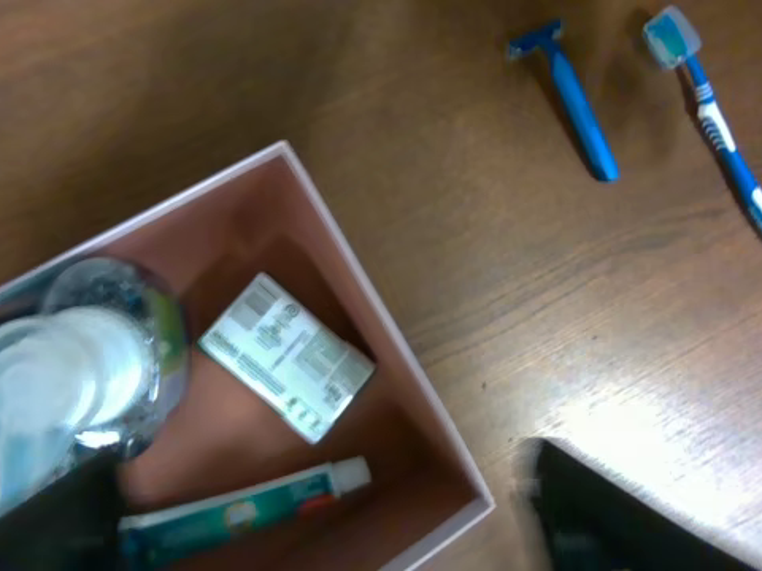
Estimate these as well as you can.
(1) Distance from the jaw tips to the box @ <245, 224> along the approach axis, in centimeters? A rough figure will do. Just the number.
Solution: 22
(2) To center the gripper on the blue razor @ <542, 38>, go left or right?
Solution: right
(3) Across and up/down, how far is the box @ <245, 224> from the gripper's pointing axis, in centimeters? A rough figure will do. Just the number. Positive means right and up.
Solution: -5, -3
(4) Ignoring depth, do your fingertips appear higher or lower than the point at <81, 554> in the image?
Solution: higher
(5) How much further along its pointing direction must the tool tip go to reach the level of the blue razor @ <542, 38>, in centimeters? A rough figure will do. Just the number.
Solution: 31
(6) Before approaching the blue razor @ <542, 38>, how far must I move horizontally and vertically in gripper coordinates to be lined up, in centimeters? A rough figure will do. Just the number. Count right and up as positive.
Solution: 14, 7
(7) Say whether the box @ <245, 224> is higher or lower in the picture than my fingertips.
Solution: higher
